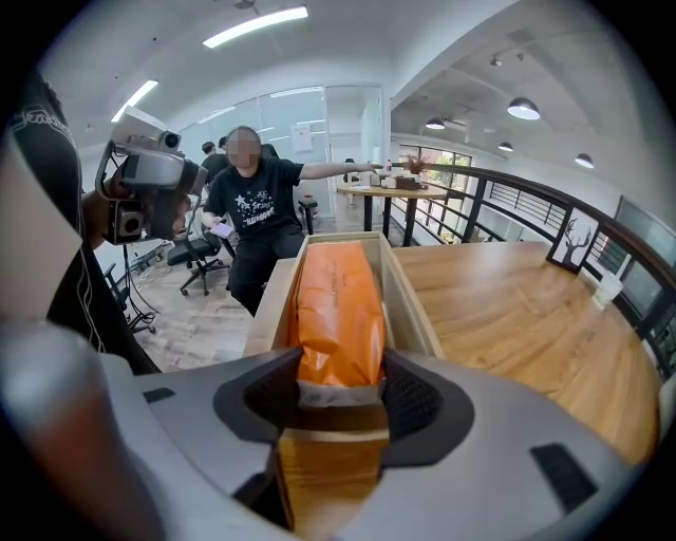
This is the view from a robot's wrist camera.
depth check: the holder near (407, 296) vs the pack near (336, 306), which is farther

The more distant is the holder.

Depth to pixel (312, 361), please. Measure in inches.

3.5 inches.

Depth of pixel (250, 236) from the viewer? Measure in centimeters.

Approximately 77.3 centimeters.

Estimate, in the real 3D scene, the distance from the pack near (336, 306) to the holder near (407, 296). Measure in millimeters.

It comes to 69 millimeters.

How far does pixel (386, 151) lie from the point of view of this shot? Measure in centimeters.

The depth is 238.1 centimeters.

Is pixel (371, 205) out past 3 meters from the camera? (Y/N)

N

